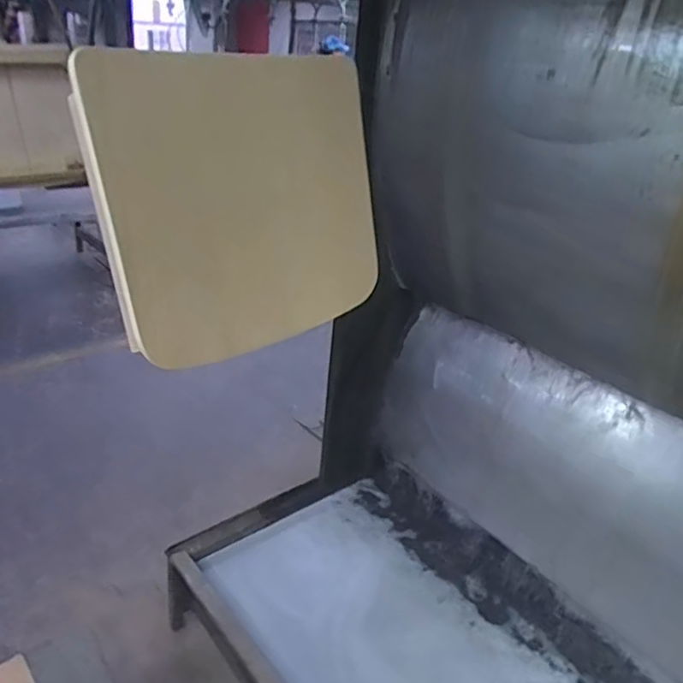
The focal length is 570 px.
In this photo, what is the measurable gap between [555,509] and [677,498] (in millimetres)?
413

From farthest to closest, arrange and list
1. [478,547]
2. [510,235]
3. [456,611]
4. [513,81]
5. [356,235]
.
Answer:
[478,547] → [456,611] → [510,235] → [513,81] → [356,235]

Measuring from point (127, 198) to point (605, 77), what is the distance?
112.5 centimetres

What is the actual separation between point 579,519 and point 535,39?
59.17 inches

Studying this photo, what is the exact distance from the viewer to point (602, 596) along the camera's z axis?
190.3cm

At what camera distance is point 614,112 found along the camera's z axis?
4.171ft

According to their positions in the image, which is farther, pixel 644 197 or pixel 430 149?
pixel 430 149

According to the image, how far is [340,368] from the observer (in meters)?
2.264

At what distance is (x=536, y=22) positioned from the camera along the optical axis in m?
1.395

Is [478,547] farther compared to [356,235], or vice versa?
[478,547]

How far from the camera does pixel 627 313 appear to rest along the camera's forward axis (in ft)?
5.728

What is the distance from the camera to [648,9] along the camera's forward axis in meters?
1.202

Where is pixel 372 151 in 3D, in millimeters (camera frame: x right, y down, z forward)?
(107, -653, 1949)

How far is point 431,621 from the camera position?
75.72 inches

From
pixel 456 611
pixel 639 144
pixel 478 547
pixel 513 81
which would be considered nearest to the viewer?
pixel 639 144

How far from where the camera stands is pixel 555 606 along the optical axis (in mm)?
2075

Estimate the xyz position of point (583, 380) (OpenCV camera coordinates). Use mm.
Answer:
(810, 130, 1905)

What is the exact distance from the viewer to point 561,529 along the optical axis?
78.81 inches

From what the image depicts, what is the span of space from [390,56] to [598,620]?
1.958 m

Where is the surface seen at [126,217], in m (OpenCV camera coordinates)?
(-0.257, -0.148, 0.679)

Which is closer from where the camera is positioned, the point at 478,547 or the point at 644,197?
the point at 644,197

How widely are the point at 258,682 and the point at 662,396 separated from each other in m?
1.390

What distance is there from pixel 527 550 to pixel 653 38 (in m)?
1.685
